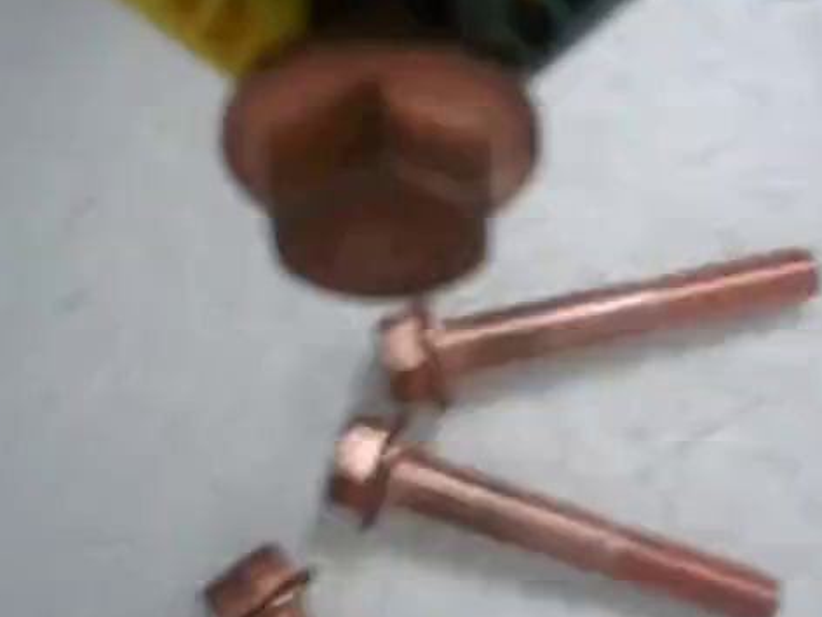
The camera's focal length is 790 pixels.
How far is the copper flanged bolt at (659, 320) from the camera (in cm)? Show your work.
Physical size ≈ 13.8 cm
Edge pixels: (382, 362), (811, 297)
Size in pixels = √((811 - 382)² + (362 - 297)²) = 434 px
Distance from the camera = focal length × physical size / size in pixels = 790 × 13.8 / 434 = 25.1 cm
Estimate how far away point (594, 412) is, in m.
0.269
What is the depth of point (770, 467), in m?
0.267
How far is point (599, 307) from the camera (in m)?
0.254
